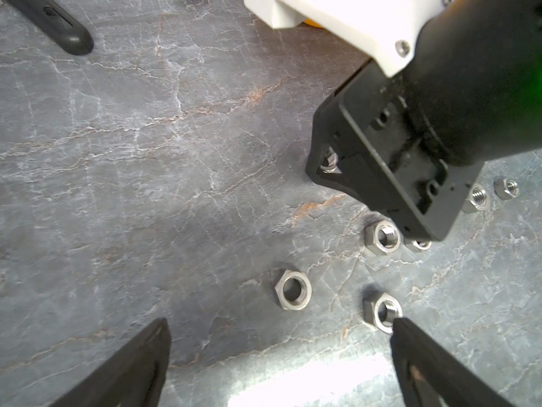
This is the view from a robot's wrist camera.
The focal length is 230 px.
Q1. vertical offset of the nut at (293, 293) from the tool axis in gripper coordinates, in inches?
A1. Down by 1.6 in.

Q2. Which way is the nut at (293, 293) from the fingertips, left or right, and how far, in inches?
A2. Right by 0.5 in.

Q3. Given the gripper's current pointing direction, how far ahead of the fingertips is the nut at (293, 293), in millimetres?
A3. 55 mm.

